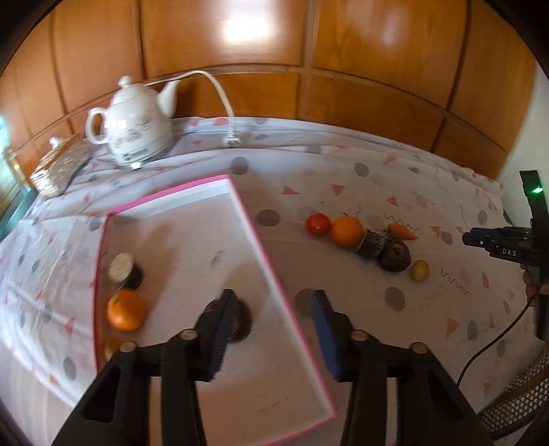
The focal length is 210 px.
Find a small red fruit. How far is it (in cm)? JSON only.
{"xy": [319, 225], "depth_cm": 24.2}
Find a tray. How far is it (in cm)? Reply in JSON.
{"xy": [193, 240], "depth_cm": 23.8}
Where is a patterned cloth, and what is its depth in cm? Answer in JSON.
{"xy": [307, 167], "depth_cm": 34.3}
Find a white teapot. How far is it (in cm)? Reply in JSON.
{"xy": [138, 116], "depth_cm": 28.5}
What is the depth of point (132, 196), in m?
0.288
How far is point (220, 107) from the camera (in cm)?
41.4
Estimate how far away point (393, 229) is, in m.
0.257
